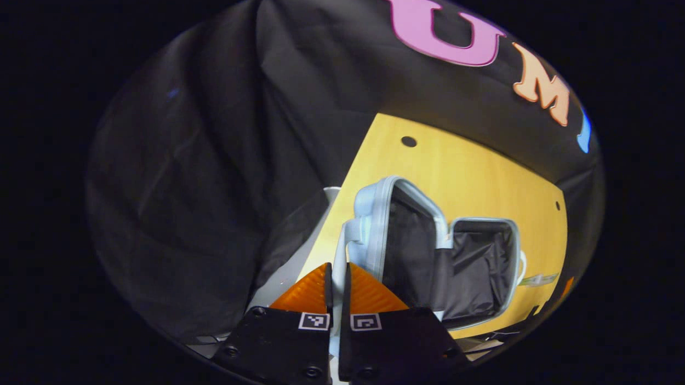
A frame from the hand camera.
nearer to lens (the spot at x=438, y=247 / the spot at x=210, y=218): the spot at x=438, y=247
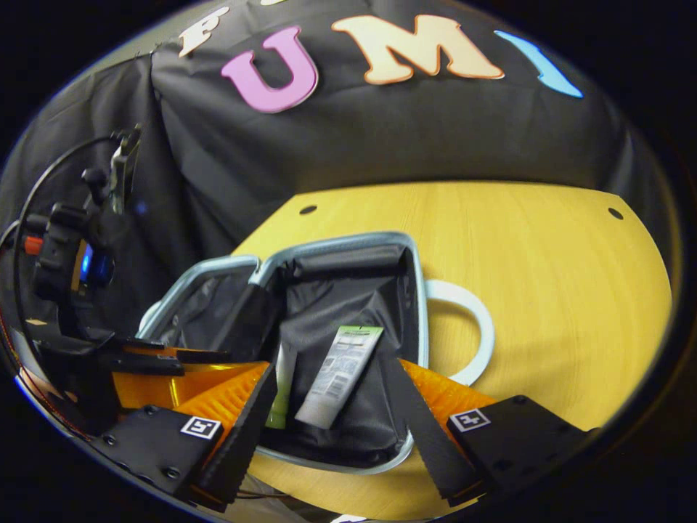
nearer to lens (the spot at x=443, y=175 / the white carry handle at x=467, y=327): the white carry handle at x=467, y=327
